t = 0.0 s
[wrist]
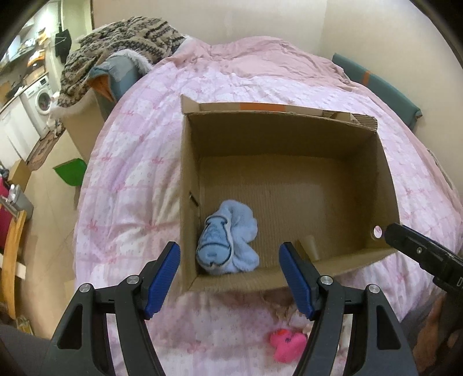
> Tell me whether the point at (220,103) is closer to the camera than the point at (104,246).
no
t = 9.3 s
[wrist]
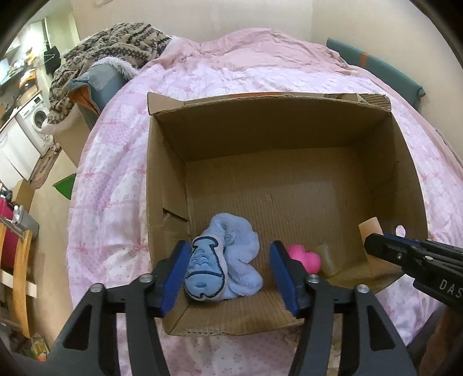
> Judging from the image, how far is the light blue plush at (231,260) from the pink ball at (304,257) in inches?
2.9 inches
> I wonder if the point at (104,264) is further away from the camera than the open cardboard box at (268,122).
yes
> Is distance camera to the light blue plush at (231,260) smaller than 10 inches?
yes
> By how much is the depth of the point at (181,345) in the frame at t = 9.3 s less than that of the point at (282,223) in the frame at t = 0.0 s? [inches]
4.3 inches
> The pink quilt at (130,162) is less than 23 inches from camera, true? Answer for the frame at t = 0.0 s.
yes
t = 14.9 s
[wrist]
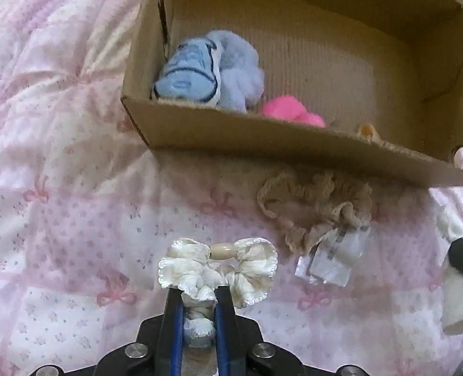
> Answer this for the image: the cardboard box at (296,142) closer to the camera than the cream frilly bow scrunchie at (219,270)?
no
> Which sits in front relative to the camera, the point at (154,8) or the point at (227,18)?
the point at (154,8)
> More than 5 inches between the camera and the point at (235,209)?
yes
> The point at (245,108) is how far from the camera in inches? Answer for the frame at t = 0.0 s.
13.2 inches
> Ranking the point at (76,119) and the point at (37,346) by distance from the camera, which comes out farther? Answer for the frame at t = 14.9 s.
the point at (76,119)
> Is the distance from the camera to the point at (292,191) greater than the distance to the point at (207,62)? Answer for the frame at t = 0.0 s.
no
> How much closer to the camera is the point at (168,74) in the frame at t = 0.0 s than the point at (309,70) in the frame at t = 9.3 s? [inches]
7.4 inches
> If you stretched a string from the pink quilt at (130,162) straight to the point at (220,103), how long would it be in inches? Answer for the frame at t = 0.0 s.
8.4 inches
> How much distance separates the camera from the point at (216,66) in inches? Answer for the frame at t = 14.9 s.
7.0 inches
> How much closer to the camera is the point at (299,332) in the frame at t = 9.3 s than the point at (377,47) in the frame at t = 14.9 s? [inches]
4.7 inches
